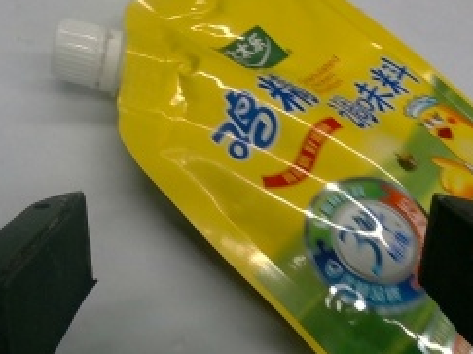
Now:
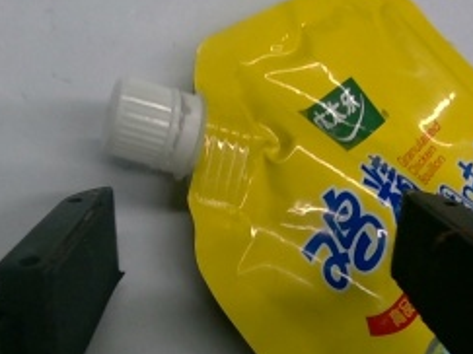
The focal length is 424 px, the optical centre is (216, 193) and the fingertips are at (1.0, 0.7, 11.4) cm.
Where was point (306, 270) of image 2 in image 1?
[215, 149]
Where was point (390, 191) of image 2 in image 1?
[282, 92]
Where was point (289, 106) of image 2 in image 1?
[203, 44]
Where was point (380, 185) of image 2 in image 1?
[273, 88]
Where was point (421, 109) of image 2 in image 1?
[322, 48]
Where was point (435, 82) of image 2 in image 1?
[335, 26]
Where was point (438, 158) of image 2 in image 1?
[337, 81]
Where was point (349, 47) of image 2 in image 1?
[258, 7]
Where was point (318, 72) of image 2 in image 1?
[229, 23]
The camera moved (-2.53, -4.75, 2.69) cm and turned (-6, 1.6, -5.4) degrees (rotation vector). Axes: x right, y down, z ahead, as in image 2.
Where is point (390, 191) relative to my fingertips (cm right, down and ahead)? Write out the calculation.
Match in image 1: (282, 92)
Lens distortion: small
Without the rotation = (282, 92) rotated by (6, -1.6, 5.4) degrees = (283, 51)
Shift in y = 51 - 191 = -140 px
Pixels from centre = 51 - 193 = -142 px
Depth = (focal length * move down - pixels from centre * move ahead) / shift = (424 * (-4.75) - (-142) * 2.69) / (-140) = (-2014 - (-381.98)) / (-140) = -1632.02 / (-140) = 11.7 cm
Right of the camera = (x - centre x) * depth / focal length = (390 - 216) * 11.7 / 424 = 4.8 cm
Down from the camera = (y - centre y) * depth / focal length = (191 - 193) * 11.7 / 424 = -0.1 cm
From the fingertips = (right, down, depth) - fingertips = (4.8, -0.1, 11.7) - (1.0, 0.7, 11.4) = (3.8, -0.8, 0.3) cm
Would the fingertips close on that exact spot? maybe
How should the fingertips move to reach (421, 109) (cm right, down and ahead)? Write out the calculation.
Match in image 1: (322, 48)
Lens distortion: small
Without the rotation = (322, 48) rotated by (6, -1.6, 5.4) degrees = (329, 8)
Shift in y = 8 - 109 = -101 px
Pixels from centre = 8 - 193 = -185 px
Depth = (focal length * move down - pixels from centre * move ahead) / shift = (424 * (-4.75) - (-185) * 2.69) / (-101) = (-2014 - (-497.65)) / (-101) = -1516.35 / (-101) = 15.0 cm
Right of the camera = (x - centre x) * depth / focal length = (421 - 216) * 15.0 / 424 = 7.3 cm
Down from the camera = (y - centre y) * depth / focal length = (109 - 193) * 15.0 / 424 = -3.0 cm
From the fingertips = (right, down, depth) - fingertips = (7.3, -3.0, 15.0) - (1.0, 0.7, 11.4) = (6.3, -3.7, 3.6) cm
Would the fingertips close on that exact spot? no
